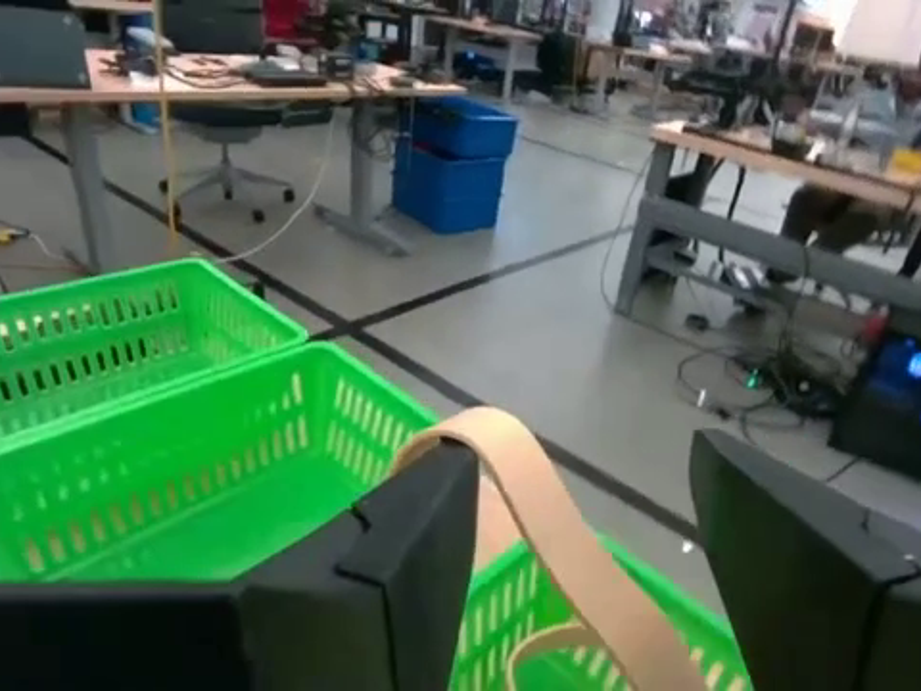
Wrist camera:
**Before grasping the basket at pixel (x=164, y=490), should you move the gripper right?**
nope

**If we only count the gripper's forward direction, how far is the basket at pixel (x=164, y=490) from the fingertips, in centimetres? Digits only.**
13

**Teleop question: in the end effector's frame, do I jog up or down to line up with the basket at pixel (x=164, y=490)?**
down

